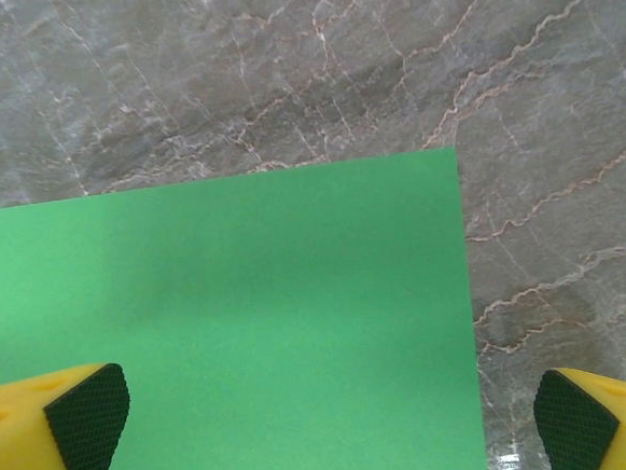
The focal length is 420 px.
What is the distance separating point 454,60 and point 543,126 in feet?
0.09

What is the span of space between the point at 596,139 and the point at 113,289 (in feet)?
0.43

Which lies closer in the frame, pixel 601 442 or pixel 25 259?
pixel 601 442

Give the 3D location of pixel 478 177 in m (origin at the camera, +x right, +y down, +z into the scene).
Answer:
(0.040, -0.014, 0.100)

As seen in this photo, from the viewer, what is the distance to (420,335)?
0.11 metres

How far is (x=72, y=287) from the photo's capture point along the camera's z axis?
0.12 meters

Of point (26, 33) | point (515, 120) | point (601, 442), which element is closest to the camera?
point (601, 442)

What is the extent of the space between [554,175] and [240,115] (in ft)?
0.26

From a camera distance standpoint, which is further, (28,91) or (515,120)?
(28,91)

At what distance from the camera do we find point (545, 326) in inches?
3.93

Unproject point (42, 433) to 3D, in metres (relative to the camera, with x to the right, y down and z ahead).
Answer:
(-0.045, 0.033, 0.071)

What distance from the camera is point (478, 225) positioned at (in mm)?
101

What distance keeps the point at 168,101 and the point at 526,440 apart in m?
0.13

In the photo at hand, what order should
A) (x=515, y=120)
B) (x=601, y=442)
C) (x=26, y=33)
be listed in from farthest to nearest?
(x=26, y=33) > (x=515, y=120) > (x=601, y=442)

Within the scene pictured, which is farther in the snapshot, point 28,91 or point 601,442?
point 28,91

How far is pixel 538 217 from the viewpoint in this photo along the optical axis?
98 millimetres

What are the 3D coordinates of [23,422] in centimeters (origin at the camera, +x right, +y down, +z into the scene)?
(-4.6, 2.9, 6.8)

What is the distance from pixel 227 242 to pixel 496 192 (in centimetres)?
6.9

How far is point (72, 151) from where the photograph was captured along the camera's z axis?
0.12 m

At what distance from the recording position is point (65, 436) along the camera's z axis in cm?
7.7

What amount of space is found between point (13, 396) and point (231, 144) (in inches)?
2.76

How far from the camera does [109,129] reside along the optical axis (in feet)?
0.39

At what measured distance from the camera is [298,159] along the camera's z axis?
0.355ft
